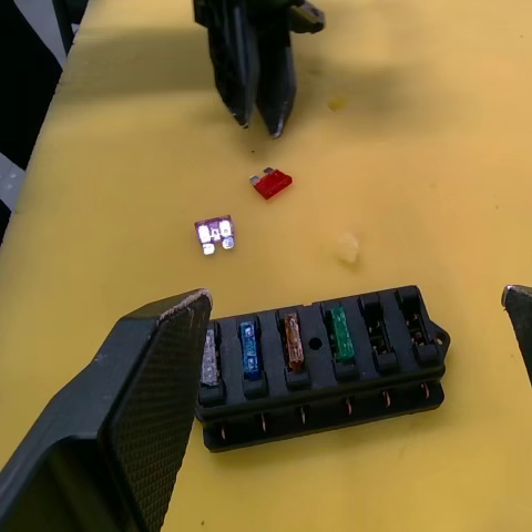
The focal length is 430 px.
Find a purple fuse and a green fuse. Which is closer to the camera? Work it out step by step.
Purple fuse: at (214, 232), depth ≈ 21.7 cm
Green fuse: at (345, 348), depth ≈ 15.3 cm
Comparison: 15.3 < 21.7
Closer to the camera: green fuse
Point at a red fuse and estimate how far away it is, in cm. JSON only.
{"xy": [273, 182], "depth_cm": 23.5}
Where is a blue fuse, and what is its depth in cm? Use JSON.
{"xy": [251, 359], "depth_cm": 15.0}
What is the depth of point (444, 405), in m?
0.18
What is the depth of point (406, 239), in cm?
22.1
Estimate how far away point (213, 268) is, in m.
0.21
